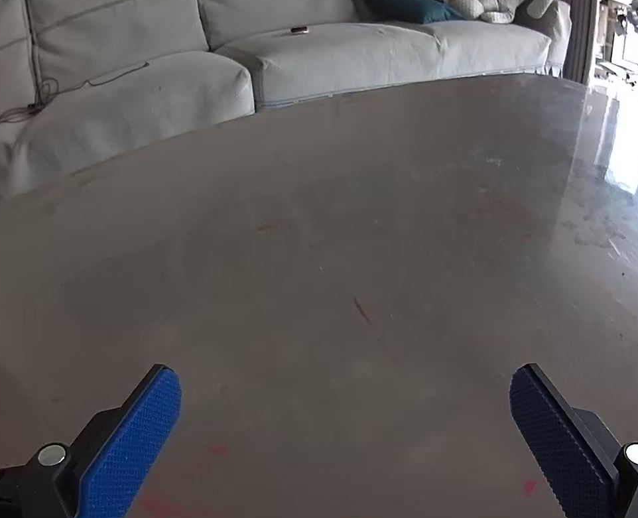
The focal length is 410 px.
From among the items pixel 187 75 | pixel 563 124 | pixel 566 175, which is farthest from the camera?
pixel 187 75

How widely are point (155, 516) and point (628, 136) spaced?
0.75 m

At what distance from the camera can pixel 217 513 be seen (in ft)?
0.57

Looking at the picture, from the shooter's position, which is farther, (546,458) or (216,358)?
(216,358)

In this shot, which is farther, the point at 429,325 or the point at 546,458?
the point at 429,325

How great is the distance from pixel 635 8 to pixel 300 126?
3451mm

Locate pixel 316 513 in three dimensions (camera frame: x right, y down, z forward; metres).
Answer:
(-0.003, 0.123, 0.171)

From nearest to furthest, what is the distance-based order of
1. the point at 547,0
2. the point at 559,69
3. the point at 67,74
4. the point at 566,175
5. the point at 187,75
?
the point at 566,175 → the point at 187,75 → the point at 67,74 → the point at 547,0 → the point at 559,69

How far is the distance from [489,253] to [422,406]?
152mm

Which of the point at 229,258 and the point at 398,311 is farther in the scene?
the point at 229,258

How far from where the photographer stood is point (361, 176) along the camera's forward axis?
424 millimetres

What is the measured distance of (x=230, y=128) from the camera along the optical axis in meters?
0.58

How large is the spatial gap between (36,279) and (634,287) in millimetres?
541

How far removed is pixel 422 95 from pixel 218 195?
16.19 inches

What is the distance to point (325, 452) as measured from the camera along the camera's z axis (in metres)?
0.20

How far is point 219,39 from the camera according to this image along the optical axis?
4.933ft

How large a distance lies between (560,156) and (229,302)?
16.96 inches

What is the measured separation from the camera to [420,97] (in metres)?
0.63

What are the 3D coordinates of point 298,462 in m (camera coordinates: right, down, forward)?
(-0.012, 0.106, 0.194)

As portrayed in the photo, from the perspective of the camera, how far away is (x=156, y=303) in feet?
0.98

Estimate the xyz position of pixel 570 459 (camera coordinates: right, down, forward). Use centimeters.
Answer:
(5.4, 4.4, 6.9)

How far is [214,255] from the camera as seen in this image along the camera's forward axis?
338mm

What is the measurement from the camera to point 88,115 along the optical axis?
969mm
